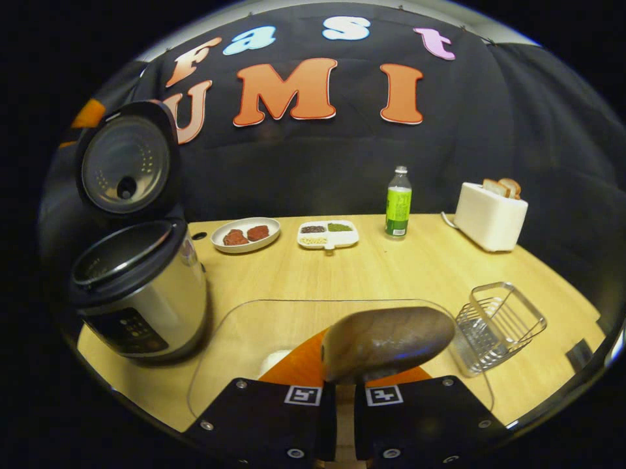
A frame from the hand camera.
- Determine whether the counter at pixel (381, 268) is located at a distance greater than 0.9 m from the camera.
- no
- which one is more distant pixel (212, 310) or pixel (368, 99)
- Pixel (368, 99), it's more distant.
- How far away from the viewer does the spoon at pixel (387, 342) sit? In meters, please.
- Its depth is about 0.050 m.
- camera to pixel (426, 264) distance pls
In meters, please.
- Around 0.398 m.
- For this image, determine the depth of pixel (383, 253). In meters, please.
- Estimated at 0.462 m.
- does pixel (327, 133) sit closer to the lens than pixel (476, 188) does
- no
- How far away from the viewer does pixel (321, 151) sit? In meters, please.
- Its depth is about 0.675 m.
- Estimate the distance that separates pixel (321, 151) and the spoon at pixel (387, 342). In meters, please.
- They're about 0.723 m apart.
